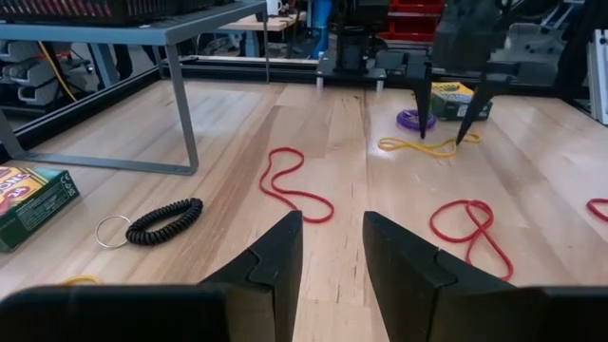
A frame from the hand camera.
Please say if the box at (39, 190) is on the left or right of the tool.
Left.

Quick check: fingertips to the box at (39, 190), along the approach axis, how far in meters?
~0.126 m.

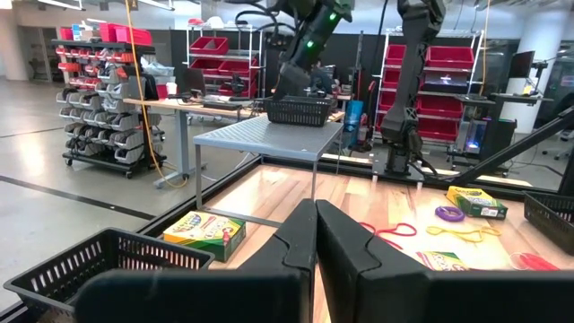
Please say if the box at (210, 232) is on the left or right of the tool.
Left.

Quick check: fingertips to the box at (210, 232), along the approach axis, how far in meters?
~0.256 m.

